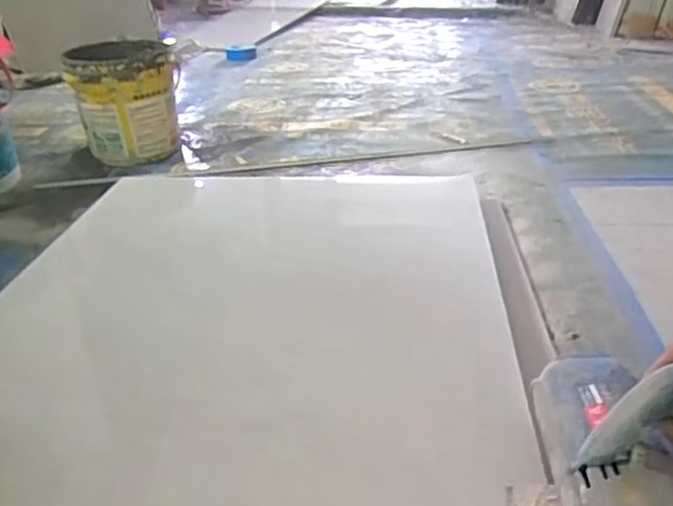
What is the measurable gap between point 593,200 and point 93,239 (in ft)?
3.00

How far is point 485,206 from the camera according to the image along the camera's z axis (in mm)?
1134

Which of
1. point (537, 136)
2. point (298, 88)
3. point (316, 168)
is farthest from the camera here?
point (298, 88)

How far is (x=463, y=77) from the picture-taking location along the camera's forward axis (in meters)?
1.97

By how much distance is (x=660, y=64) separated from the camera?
208.1 centimetres

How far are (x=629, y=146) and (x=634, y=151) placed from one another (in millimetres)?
21

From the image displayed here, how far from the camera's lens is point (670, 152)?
4.492 ft

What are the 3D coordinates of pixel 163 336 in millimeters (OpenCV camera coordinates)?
(-215, 103, 773)

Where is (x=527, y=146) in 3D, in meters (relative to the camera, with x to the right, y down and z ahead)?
(0.457, -0.255, 1.413)

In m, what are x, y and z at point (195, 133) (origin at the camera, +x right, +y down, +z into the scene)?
(-0.368, -0.314, 1.584)

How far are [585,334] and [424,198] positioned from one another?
0.35m

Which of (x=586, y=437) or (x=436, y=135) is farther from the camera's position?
(x=436, y=135)

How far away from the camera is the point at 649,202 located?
1.16 m

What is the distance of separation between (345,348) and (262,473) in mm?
169

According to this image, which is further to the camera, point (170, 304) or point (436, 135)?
point (436, 135)

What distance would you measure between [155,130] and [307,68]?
0.89 metres

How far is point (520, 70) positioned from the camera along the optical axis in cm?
204.2

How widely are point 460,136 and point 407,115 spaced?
0.21 m

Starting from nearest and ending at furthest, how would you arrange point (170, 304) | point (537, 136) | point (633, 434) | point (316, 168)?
point (633, 434), point (170, 304), point (316, 168), point (537, 136)

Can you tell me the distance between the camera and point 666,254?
0.97 metres

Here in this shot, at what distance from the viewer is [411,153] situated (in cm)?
137.9

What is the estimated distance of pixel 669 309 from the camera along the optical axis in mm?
855
